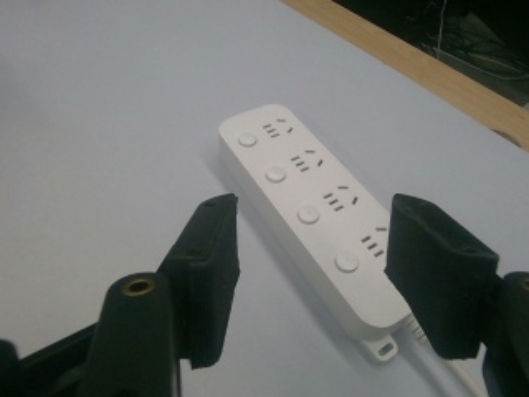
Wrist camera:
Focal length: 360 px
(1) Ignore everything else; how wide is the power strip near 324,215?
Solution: Best guess: 70 millimeters.
